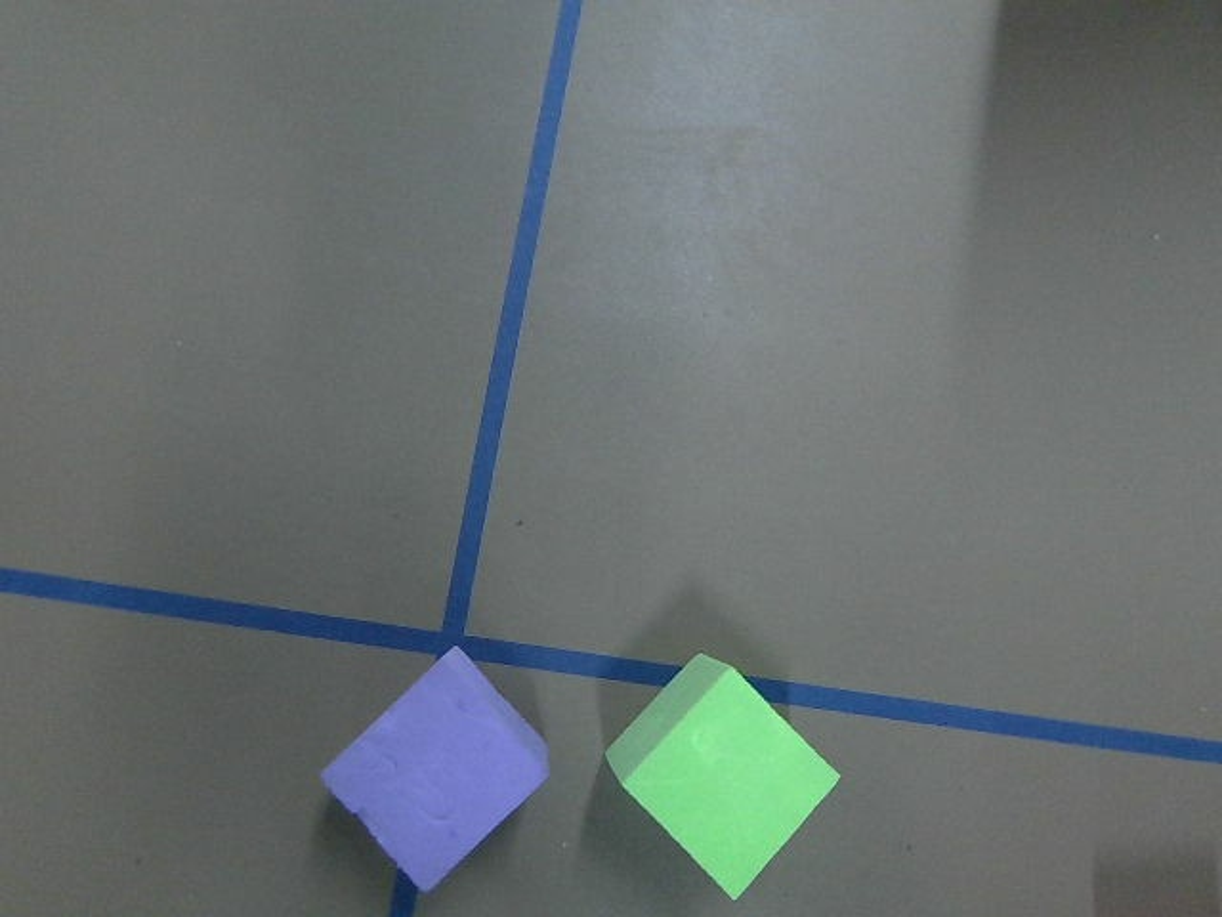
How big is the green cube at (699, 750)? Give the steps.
Physical size ≈ 7.6 cm
Edges: (651, 702), (788, 839)
Size in pixels = √((788 − 651)² + (839 − 702)²) = 194 px
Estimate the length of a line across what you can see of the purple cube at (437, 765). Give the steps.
Physical size ≈ 5.8 cm
Edges: (386, 712), (495, 827)
Size in pixels = √((495 − 386)² + (827 − 712)²) = 158 px
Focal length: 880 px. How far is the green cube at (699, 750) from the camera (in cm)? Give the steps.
Depth = focal length × physical size ÷ size in pixels = 880 × 7.6 ÷ 194 = 34.5 cm
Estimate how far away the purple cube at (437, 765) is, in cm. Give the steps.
Depth = focal length × physical size ÷ size in pixels = 880 × 5.8 ÷ 158 = 32.3 cm
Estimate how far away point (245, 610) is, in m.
0.379
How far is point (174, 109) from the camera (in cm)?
40.5
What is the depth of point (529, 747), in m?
0.330
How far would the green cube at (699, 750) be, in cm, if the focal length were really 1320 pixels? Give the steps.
Depth = focal length × physical size ÷ size in pixels = 1320 × 7.6 ÷ 194 = 51.7 cm
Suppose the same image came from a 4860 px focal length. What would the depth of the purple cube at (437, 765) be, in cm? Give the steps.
Depth = focal length × physical size ÷ size in pixels = 4860 × 5.8 ÷ 158 = 178.4 cm
